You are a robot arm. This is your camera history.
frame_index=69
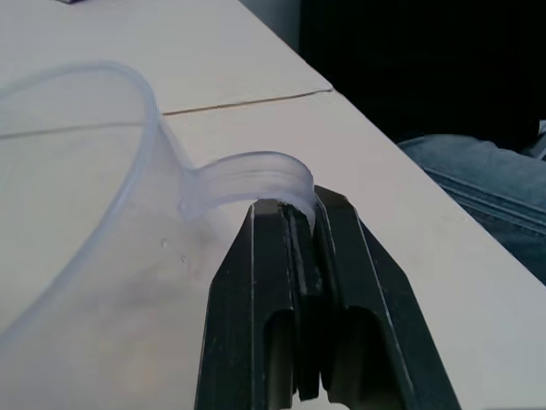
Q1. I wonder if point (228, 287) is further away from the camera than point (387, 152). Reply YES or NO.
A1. NO

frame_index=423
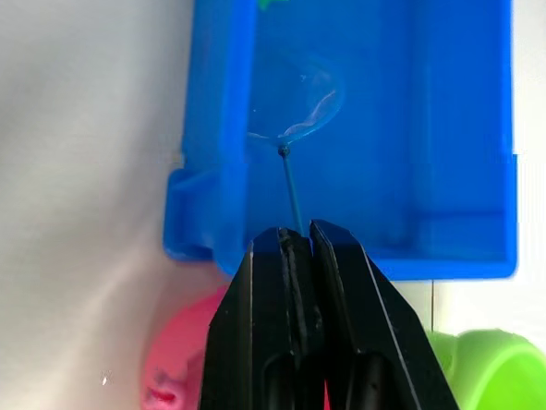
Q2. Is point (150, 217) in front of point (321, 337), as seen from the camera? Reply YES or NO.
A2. NO

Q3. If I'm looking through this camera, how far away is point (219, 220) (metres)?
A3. 0.125 meters, roughly.

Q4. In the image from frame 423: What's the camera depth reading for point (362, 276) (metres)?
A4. Its depth is about 0.066 meters.

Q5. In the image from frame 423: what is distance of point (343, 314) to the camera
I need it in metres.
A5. Approximately 0.060 meters.

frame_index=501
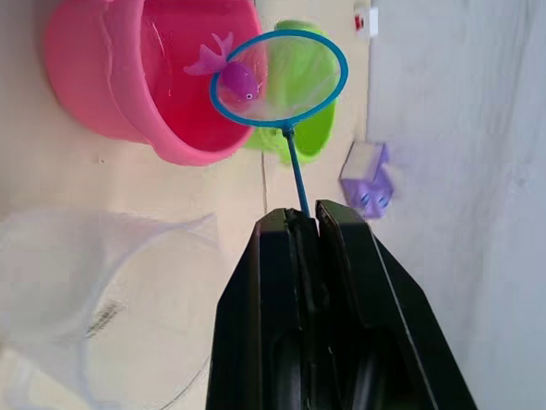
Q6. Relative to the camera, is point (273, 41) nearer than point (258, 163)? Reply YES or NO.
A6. YES

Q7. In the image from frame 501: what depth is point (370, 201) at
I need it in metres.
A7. About 0.701 meters from the camera.

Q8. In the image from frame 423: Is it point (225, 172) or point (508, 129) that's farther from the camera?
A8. Point (508, 129) lies farther out.

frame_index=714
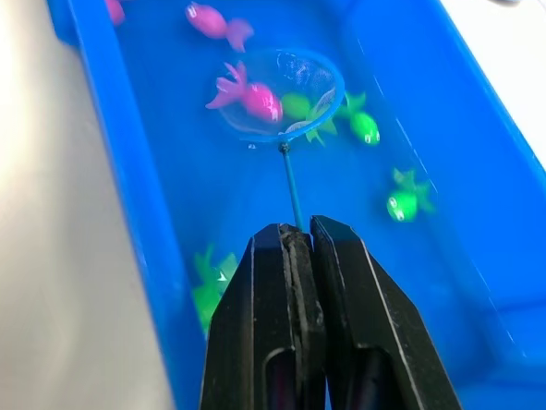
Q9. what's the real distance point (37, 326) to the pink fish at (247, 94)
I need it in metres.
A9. My estimate is 0.138 meters.

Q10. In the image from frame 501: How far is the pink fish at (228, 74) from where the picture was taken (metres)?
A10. The pink fish at (228, 74) sits about 0.204 meters away.

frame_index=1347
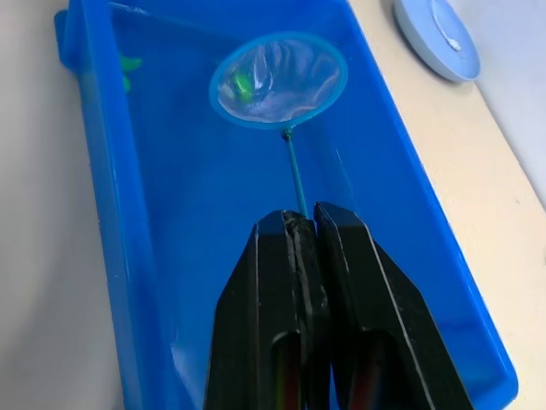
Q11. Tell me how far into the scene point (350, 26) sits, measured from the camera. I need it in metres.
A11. I'd say 0.269 meters.

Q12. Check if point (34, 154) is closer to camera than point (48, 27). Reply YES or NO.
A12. YES

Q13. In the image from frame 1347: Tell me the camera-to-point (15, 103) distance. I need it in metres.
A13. It's about 0.201 meters away.

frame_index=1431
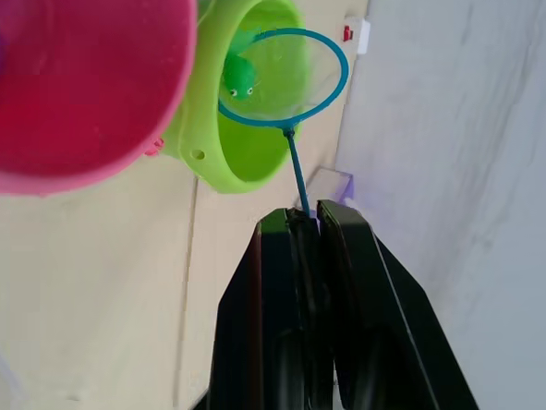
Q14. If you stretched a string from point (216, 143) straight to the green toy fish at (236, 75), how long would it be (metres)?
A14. My estimate is 0.037 meters.

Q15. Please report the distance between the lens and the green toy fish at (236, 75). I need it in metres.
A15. It's 0.187 meters away.

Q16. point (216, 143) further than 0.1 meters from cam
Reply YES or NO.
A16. YES

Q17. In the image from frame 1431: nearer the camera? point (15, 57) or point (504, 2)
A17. Point (15, 57) is closer to the camera.

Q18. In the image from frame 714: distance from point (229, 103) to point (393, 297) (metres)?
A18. ~0.148 meters

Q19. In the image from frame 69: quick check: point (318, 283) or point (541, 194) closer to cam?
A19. The nearer one is point (318, 283).

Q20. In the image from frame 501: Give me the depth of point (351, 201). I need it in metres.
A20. Around 0.709 meters.

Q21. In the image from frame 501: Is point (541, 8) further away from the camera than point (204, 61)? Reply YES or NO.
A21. YES

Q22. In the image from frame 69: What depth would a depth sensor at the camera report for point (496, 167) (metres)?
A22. It's roughly 0.524 meters from the lens.

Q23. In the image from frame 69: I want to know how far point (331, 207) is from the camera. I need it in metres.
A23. About 0.075 meters.

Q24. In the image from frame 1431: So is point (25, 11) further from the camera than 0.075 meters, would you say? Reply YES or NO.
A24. YES

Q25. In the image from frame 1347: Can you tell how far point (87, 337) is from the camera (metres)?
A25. It's 0.176 meters away.

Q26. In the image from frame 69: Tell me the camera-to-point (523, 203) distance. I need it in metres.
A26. The depth is 0.489 meters.

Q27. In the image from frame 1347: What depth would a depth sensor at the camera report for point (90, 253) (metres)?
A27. Approximately 0.191 meters.

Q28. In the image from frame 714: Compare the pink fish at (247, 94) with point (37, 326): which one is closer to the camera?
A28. The closer one is point (37, 326).

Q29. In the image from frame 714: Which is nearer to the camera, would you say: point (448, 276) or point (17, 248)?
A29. Closer: point (17, 248)

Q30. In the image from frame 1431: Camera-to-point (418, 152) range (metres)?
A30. Around 0.651 meters.

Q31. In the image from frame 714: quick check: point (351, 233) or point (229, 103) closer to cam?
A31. Looks like point (351, 233).

